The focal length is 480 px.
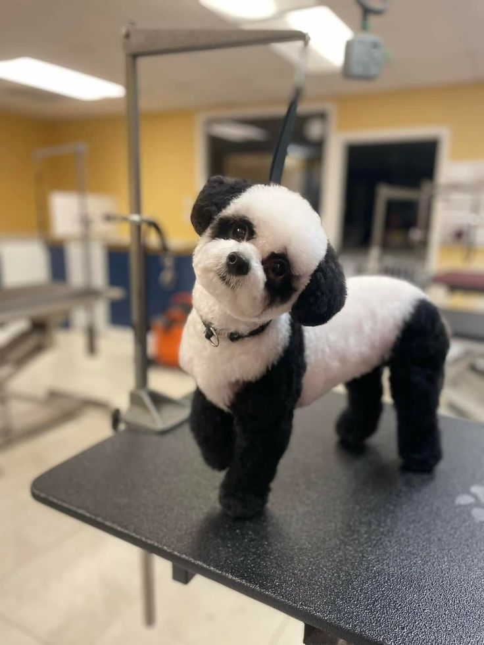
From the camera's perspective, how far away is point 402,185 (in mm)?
3820

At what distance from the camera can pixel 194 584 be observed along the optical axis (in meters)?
1.39

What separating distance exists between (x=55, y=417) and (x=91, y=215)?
132 centimetres

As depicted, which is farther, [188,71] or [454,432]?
[188,71]

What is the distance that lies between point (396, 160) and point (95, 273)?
2.54 metres

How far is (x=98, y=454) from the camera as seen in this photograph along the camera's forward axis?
36.2 inches

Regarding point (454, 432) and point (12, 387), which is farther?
point (12, 387)

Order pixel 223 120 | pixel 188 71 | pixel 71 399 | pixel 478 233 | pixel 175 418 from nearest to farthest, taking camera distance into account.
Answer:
1. pixel 175 418
2. pixel 188 71
3. pixel 71 399
4. pixel 478 233
5. pixel 223 120

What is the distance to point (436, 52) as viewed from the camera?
2.32 meters

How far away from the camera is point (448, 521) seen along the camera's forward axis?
75cm

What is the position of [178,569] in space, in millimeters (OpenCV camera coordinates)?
(-95, 371, 716)

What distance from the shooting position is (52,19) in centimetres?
86

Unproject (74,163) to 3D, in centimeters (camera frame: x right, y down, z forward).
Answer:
(-159, -151, 452)

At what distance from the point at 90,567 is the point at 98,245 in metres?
2.70

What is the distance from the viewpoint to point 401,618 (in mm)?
571

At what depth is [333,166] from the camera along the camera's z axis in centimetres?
360

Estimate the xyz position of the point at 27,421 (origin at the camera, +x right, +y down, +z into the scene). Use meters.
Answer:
(-1.03, 0.48, 2.29)

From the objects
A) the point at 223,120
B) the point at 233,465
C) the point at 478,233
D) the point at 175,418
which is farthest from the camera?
the point at 223,120

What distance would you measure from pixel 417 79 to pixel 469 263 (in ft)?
4.02

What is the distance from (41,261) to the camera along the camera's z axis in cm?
393

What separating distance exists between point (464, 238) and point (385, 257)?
0.63m

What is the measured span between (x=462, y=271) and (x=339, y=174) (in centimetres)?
128

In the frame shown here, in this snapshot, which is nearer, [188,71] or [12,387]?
[188,71]
